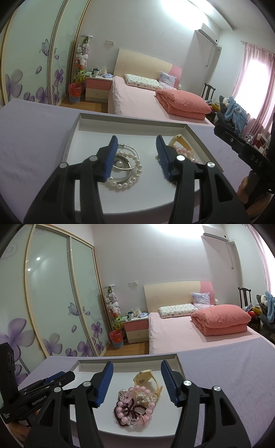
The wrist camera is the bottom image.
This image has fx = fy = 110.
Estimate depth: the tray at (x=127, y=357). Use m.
0.301
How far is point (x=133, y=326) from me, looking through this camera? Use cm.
192.5
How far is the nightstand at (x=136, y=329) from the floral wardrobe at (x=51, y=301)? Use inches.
57.6
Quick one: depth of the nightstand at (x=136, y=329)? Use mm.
1937
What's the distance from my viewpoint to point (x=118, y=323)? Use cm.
206.0
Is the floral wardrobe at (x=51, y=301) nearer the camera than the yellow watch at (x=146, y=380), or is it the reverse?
yellow watch
